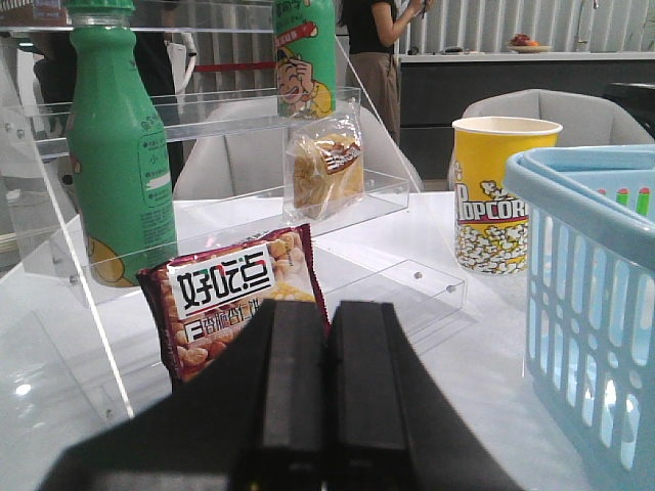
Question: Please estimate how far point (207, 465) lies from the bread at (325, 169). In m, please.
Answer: Straight line: 0.426 metres.

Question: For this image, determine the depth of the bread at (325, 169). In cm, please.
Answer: Around 48.0 centimetres.

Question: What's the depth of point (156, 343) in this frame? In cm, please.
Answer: It's 48.6 centimetres away.

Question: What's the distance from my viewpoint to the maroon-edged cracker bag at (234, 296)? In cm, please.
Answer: Estimated at 36.7 centimetres.

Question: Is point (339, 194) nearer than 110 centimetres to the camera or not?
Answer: yes

